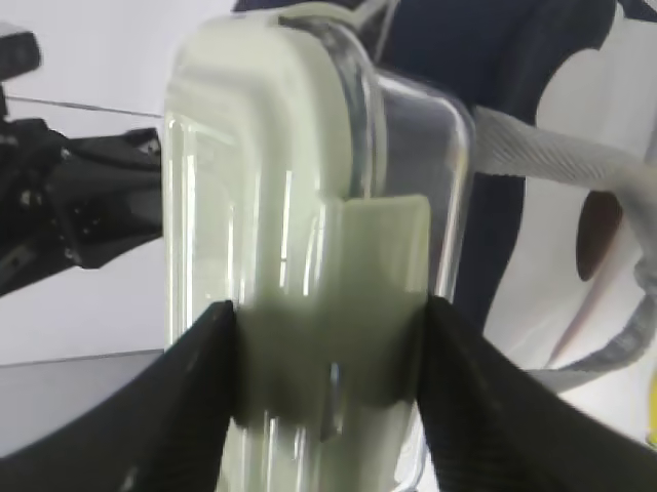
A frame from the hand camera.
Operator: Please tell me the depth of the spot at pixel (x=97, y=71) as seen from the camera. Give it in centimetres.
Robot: 66 cm from the camera.
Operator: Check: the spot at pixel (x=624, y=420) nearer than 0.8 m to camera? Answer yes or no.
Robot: Yes.
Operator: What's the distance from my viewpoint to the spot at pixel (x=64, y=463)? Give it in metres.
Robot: About 0.06 m.
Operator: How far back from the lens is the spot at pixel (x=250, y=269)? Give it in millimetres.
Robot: Roughly 109 mm from the viewpoint.
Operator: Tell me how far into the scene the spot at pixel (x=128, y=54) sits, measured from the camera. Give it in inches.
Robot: Approximately 26 in.
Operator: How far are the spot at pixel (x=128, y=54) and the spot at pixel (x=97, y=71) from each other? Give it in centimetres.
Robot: I get 5 cm.
